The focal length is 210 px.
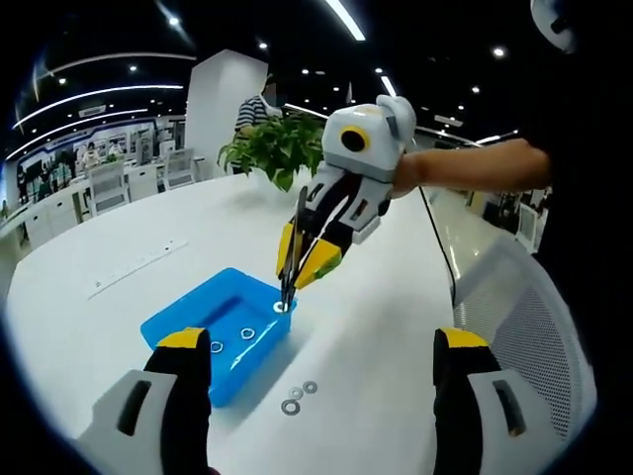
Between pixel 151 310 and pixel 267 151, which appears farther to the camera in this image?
pixel 267 151

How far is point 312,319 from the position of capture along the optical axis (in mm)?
286

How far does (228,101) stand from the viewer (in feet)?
8.215

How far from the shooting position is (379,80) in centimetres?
329.2

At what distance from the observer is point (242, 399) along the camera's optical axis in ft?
0.527

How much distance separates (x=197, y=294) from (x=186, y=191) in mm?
832

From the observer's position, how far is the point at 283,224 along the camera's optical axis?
58.7 centimetres

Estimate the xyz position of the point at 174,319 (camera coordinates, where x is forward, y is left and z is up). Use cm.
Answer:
(19.9, 18.2, -10.0)

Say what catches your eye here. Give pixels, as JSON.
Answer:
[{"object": "little washer", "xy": [279, 308]}]

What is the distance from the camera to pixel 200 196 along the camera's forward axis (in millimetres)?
774

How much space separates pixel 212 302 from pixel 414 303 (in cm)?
33.0

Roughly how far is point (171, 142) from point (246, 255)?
336.2cm

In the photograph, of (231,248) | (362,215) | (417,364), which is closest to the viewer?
(362,215)

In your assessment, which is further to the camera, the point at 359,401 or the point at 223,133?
the point at 223,133

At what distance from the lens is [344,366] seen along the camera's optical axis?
8.57 inches

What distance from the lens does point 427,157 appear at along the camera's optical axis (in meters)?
0.238

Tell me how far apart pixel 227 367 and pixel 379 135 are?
0.285 meters

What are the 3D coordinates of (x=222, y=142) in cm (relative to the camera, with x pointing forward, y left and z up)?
(267.5, 149.7, 146.5)
